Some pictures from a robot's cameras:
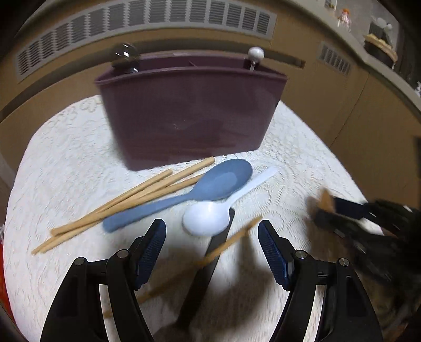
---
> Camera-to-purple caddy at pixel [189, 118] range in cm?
14.0 centimeters
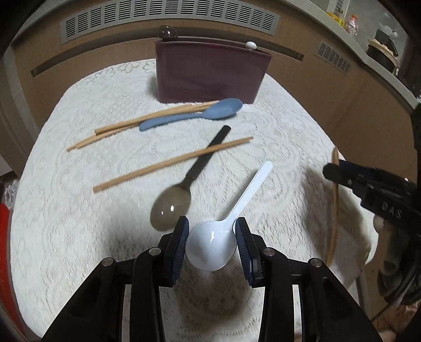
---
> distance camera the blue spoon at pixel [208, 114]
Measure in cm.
23.0 centimeters
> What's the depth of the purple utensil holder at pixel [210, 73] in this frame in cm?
21.3 centimeters
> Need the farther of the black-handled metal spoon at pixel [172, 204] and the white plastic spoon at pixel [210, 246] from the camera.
the black-handled metal spoon
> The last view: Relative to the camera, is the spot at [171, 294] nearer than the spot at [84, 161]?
yes
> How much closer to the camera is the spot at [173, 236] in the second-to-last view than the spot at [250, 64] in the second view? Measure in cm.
7.5 centimeters
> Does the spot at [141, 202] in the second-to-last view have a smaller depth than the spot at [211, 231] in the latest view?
no
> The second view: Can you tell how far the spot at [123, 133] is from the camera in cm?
19.2 centimeters
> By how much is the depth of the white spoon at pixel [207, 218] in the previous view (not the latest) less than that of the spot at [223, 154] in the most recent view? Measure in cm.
5.6 centimeters
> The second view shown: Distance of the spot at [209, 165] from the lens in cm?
18.4 centimeters
